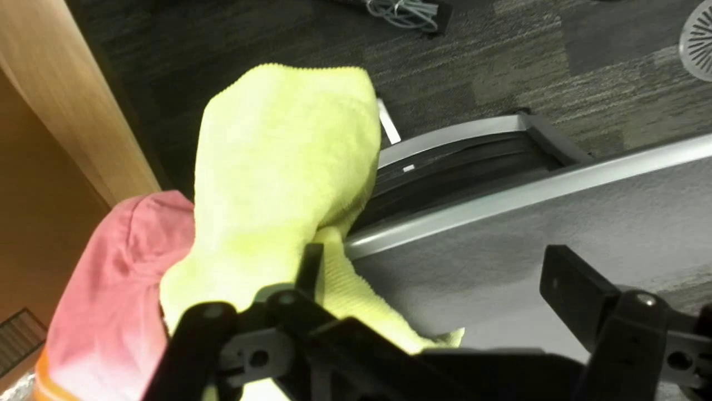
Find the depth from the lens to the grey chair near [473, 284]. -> Roughly 7.1 in.
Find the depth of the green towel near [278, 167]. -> Roughly 6.8 in.
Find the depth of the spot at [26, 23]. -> Roughly 19.1 in.
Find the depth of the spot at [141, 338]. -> Roughly 7.8 in.
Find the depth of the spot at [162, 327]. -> Roughly 8.1 in.
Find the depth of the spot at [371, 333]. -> Roughly 3.6 in.
